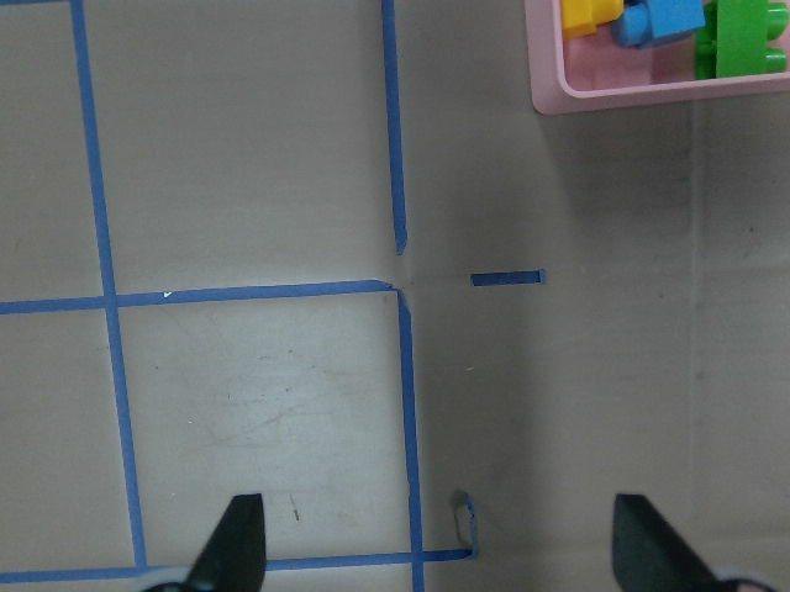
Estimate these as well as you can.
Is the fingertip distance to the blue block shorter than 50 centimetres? Yes
